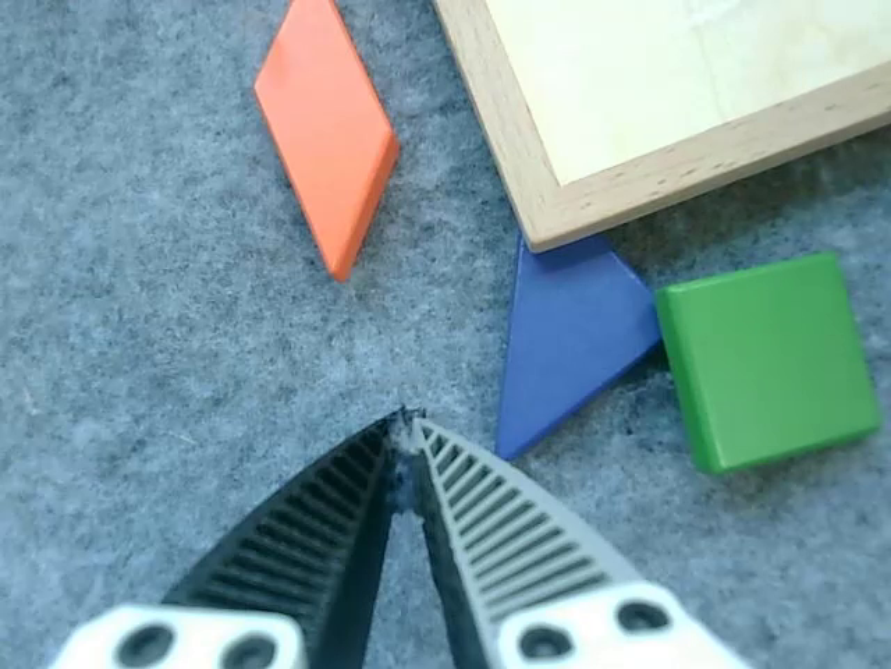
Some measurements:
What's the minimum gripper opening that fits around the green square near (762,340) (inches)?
Approx. 1.3in.
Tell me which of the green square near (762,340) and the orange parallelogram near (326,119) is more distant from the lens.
The orange parallelogram.
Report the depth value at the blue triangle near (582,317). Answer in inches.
Approx. 4.9in.
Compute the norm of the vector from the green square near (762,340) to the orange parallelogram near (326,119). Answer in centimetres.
Approx. 9.9cm.
